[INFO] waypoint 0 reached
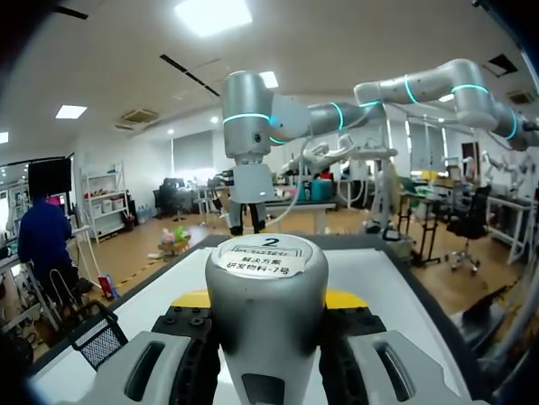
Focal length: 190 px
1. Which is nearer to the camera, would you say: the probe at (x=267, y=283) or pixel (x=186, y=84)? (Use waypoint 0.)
the probe at (x=267, y=283)
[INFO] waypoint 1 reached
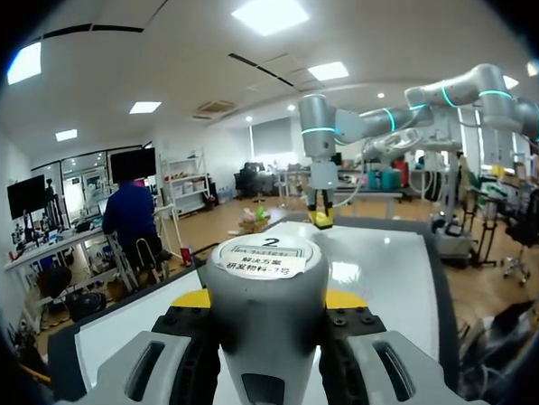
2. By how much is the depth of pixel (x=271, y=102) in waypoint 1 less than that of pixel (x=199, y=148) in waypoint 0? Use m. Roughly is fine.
1.0m
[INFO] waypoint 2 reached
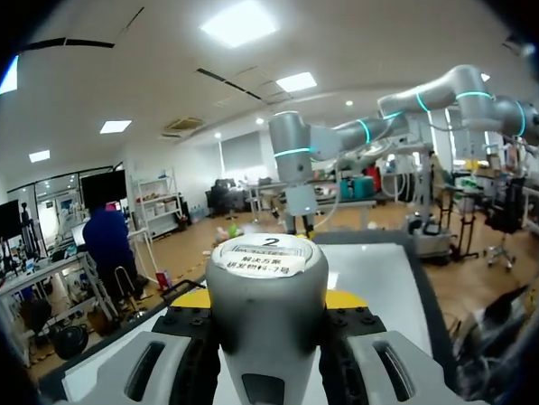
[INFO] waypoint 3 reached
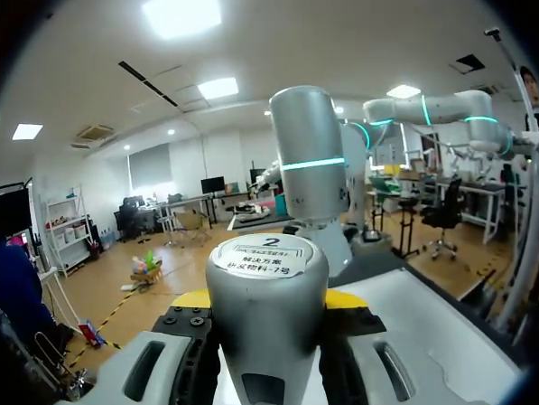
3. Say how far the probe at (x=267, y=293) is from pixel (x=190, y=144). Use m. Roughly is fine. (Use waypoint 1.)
5.6m
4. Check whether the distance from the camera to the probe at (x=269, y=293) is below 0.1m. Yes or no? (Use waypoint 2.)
yes
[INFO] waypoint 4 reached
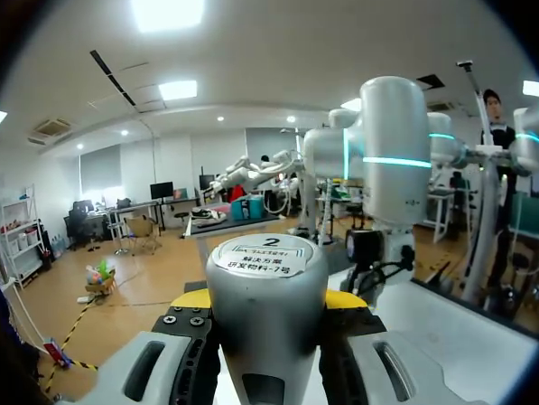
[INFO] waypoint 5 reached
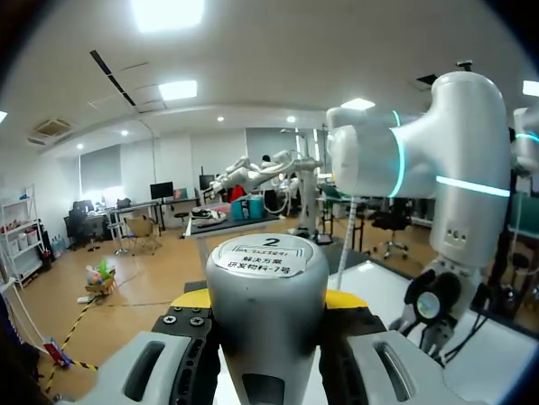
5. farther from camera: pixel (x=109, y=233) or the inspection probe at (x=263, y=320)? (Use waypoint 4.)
pixel (x=109, y=233)
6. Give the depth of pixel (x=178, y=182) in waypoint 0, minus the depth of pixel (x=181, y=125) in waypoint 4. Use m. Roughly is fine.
1.1m
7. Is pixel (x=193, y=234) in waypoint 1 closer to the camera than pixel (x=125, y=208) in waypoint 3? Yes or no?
yes
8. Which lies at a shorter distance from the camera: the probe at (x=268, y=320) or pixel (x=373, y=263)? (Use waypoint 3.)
the probe at (x=268, y=320)
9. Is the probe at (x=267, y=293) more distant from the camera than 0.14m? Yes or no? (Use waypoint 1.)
no
